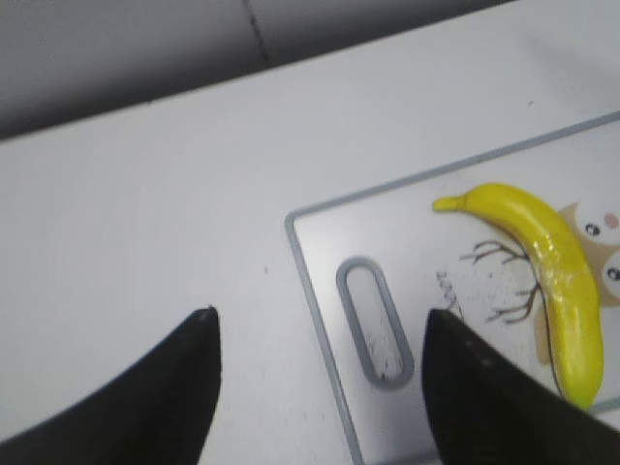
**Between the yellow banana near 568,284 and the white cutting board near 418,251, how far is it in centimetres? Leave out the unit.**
11

